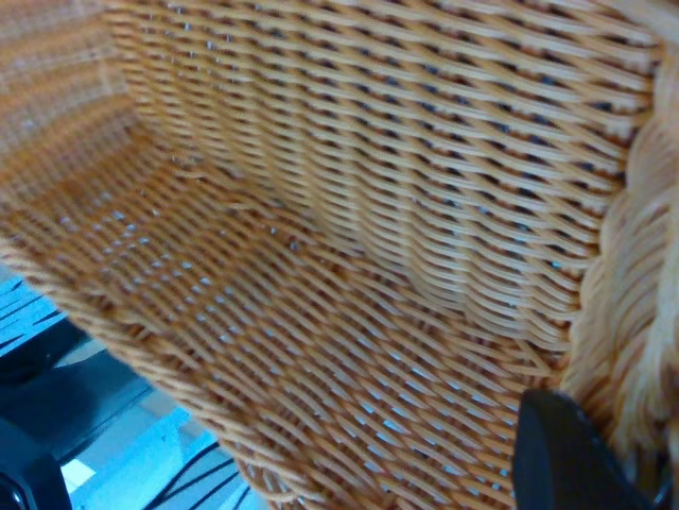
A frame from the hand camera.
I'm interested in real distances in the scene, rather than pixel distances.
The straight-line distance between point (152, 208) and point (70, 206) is 3.9 centimeters.
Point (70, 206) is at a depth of 31.8 centimeters.
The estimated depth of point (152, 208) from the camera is 32.0 centimeters.
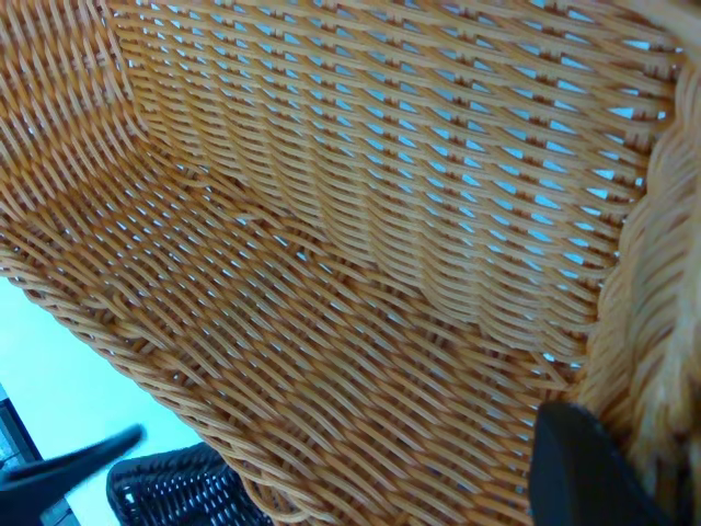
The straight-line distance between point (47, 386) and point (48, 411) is 4.5 centimeters.
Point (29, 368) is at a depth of 76.7 centimeters.
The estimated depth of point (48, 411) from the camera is 77.5 centimeters.
